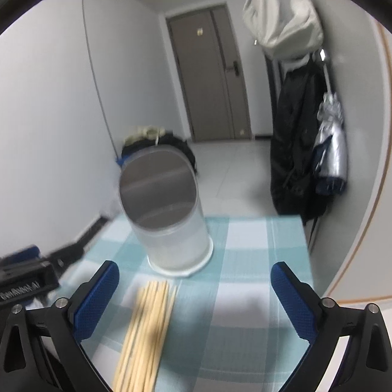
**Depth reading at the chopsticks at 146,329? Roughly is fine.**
197 mm

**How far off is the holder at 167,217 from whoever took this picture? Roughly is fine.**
238 mm

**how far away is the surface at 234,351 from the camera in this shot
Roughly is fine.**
155 mm

